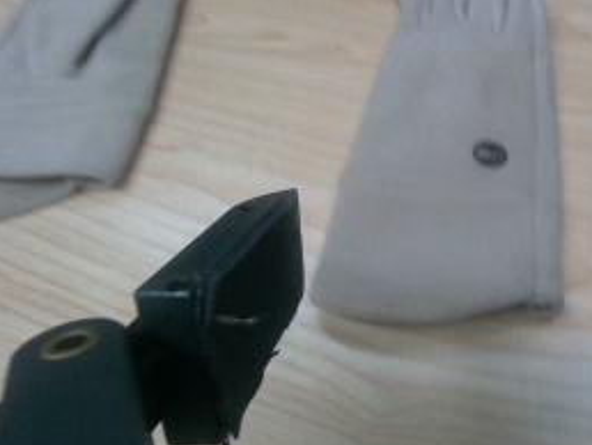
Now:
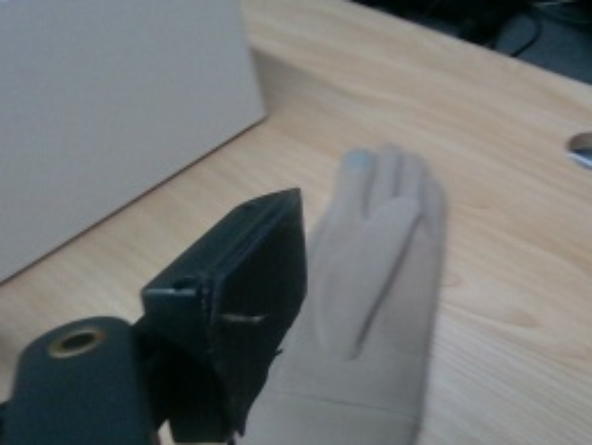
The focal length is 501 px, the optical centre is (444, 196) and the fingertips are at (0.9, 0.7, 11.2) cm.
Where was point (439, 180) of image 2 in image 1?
out of view
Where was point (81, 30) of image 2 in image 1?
out of view
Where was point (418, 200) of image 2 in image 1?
out of view
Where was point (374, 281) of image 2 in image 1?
[96, 13]
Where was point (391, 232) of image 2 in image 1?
out of view
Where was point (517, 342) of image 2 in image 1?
[264, 51]
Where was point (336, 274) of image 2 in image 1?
[52, 15]
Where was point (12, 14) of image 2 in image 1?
out of view
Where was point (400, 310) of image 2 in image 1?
[130, 37]
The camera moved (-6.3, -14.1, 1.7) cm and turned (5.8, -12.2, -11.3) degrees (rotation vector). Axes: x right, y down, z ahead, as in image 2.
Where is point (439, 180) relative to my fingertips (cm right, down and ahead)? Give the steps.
In image 1: out of view, so can't triangulate
Depth ≈ 35.8 cm
Right of the camera = (x - centre x) × depth / focal length = (439 - 444) × 35.8 / 501 = -0.4 cm
Down from the camera = (y - centre y) × depth / focal length = (180 - 196) × 35.8 / 501 = -1.1 cm
Offset = (right, down, depth) - fingertips = (-0.4, -1.1, 35.8) - (0.9, 0.7, 11.2) = (-1.3, -1.8, 24.6) cm
Between the fingers? no
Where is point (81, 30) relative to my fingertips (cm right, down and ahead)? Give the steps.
In image 1: out of view, so can't triangulate
Depth ≈ 26.2 cm
Right of the camera ≈ -19.2 cm
Down from the camera ≈ -8.8 cm
Offset = (right, down, depth) - fingertips = (-19.2, -8.8, 26.2) - (0.9, 0.7, 11.2) = (-20.1, -9.5, 15.0) cm
Between the fingers? no
